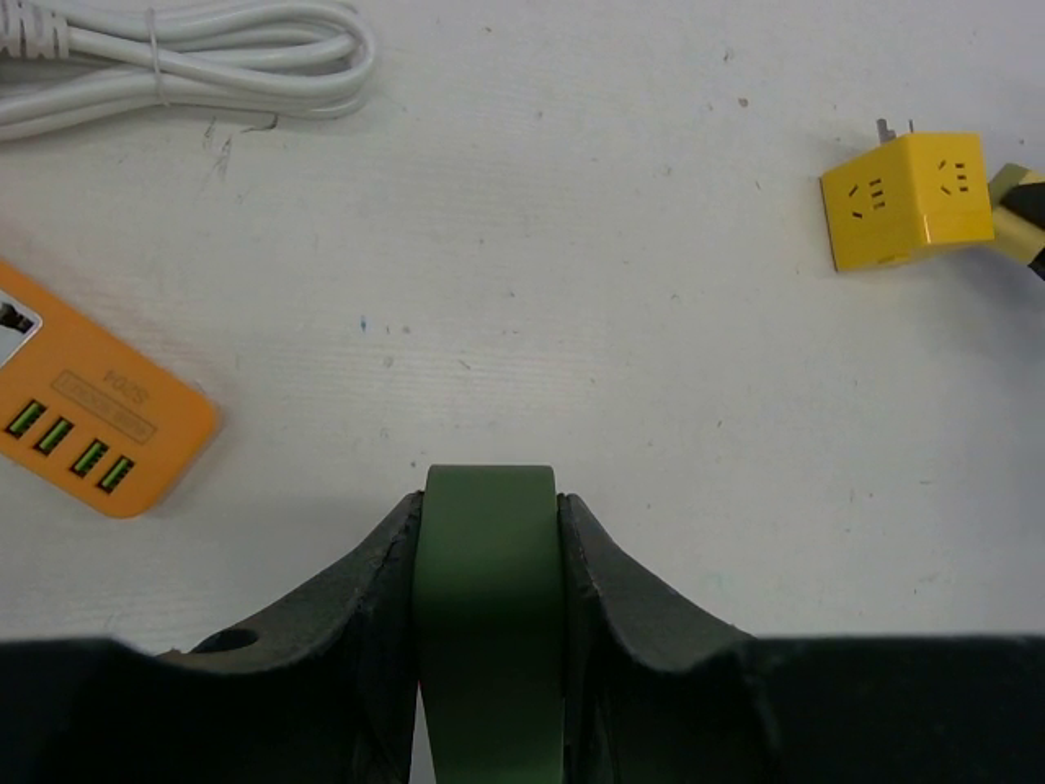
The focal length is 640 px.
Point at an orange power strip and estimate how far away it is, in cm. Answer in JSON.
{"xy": [95, 420], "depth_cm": 20.7}
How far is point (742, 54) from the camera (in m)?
0.358
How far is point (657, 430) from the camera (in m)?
0.321
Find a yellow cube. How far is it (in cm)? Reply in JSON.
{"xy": [905, 203], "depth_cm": 32.5}
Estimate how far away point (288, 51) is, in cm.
24.4
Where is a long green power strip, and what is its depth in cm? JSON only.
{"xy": [487, 572], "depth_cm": 11.6}
